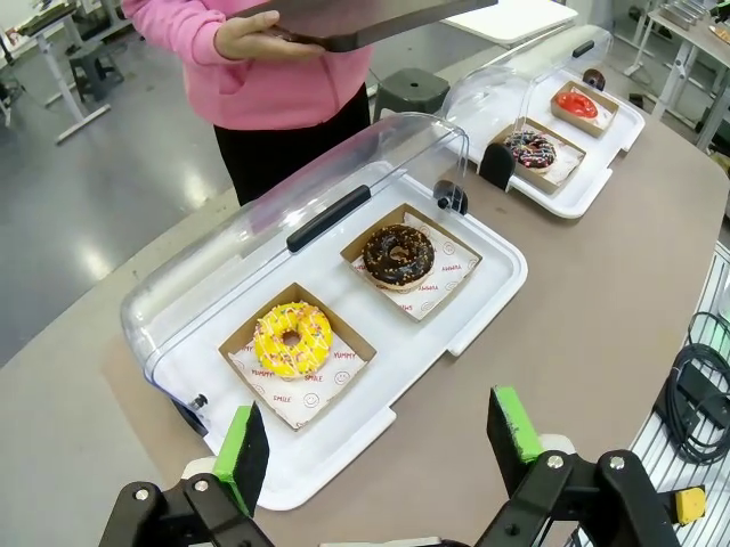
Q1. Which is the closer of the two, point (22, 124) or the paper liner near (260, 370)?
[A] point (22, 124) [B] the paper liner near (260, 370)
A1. B

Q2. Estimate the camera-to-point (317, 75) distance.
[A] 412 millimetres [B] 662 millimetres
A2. B

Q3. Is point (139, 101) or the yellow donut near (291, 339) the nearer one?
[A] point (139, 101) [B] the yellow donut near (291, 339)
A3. B

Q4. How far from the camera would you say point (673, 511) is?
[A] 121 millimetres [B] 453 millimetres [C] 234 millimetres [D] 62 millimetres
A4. B

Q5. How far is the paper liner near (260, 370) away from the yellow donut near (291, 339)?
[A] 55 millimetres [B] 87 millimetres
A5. A

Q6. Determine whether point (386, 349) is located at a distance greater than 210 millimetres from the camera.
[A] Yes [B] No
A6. A

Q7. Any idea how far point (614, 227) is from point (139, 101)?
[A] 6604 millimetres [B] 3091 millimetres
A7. B

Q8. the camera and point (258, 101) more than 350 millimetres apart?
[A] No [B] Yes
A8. B

